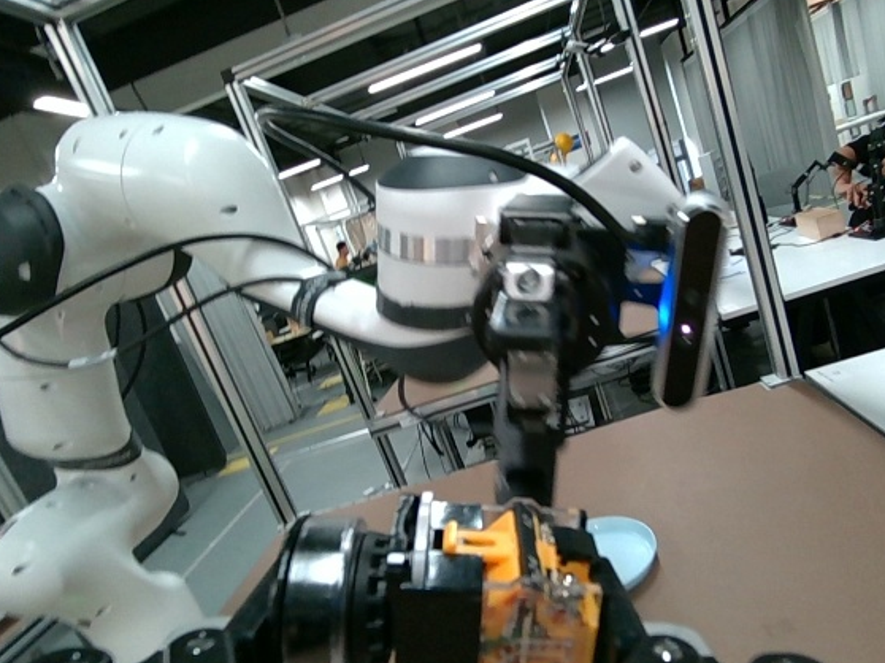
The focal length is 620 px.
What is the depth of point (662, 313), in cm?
29.4
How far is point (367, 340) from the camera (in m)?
0.418
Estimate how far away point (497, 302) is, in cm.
29.6
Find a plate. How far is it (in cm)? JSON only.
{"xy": [625, 540], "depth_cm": 90.5}
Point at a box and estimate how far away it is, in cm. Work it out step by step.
Location: (816, 222)
Opposite edges: (796, 223), (844, 223)
Span in the image = 844 - 796 = 48 px
Actual span: about 18.7 cm
Depth = focal length * actual span / span in the image = 620 * 18.7 / 48 = 241.5 cm
